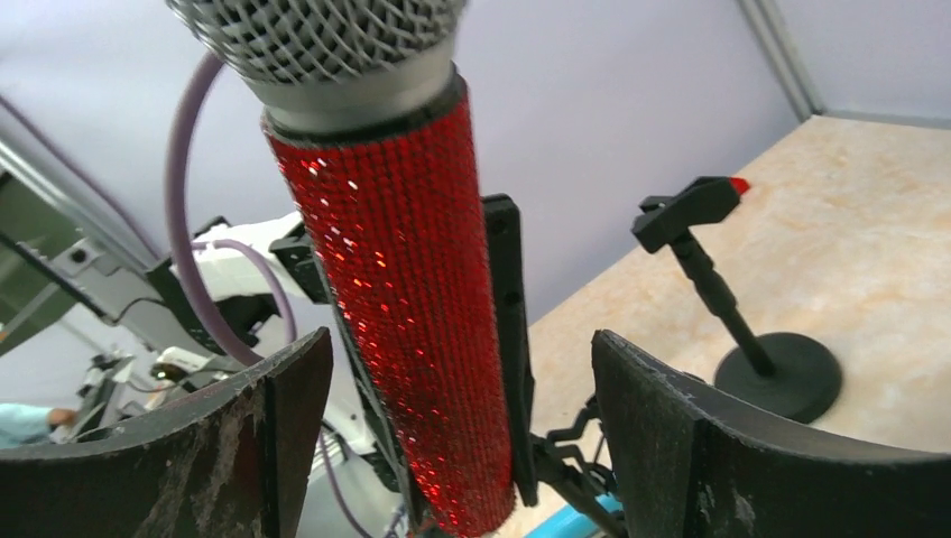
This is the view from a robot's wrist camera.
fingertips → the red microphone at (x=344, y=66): 0.093 m
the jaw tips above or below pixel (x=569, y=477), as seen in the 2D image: above
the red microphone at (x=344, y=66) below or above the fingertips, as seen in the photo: above
